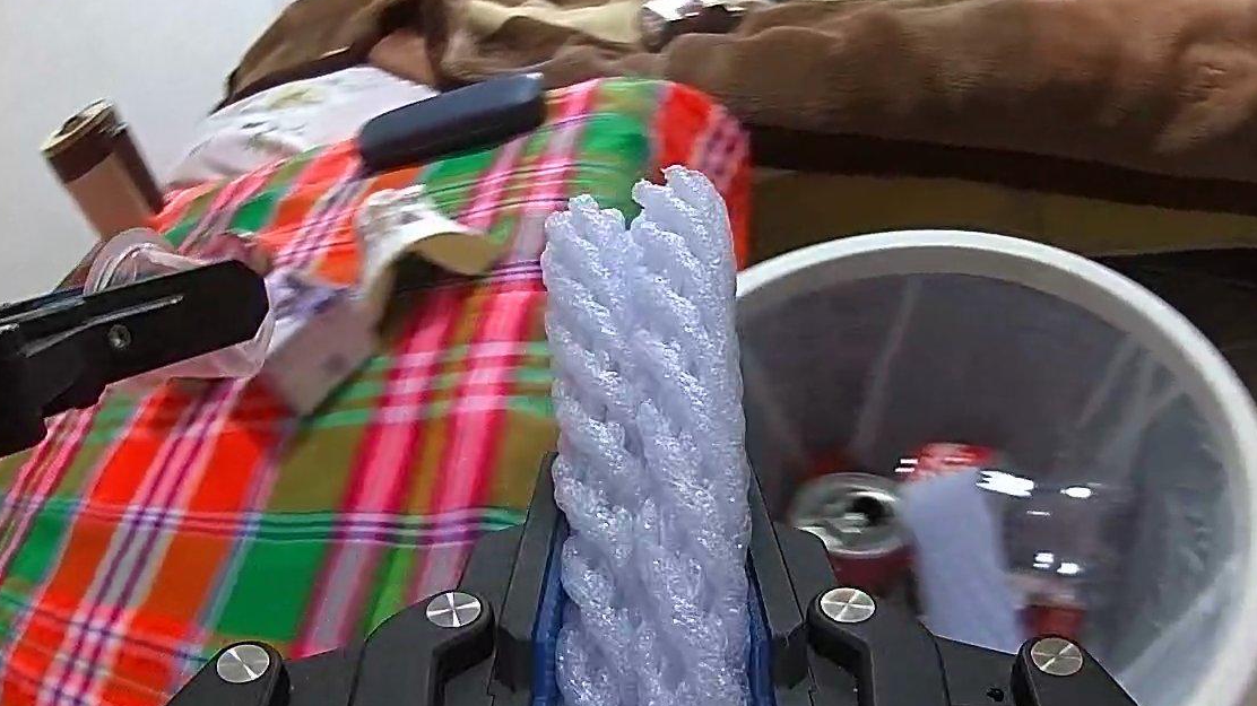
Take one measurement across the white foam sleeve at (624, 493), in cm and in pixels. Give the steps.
Actual span ≈ 2.6 cm
Opposite edges: (555, 493), (746, 493)
Apparent span = 746 - 555 = 191 px
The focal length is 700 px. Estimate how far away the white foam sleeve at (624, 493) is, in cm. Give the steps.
Distance from the camera = focal length × actual span / apparent span = 700 × 2.6 / 191 = 9.5 cm
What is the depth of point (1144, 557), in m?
0.210
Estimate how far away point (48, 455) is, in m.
0.310
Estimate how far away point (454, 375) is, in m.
0.277
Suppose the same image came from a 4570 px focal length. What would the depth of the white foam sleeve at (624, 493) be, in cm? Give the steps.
Distance from the camera = focal length × actual span / apparent span = 4570 × 2.6 / 191 = 62.2 cm
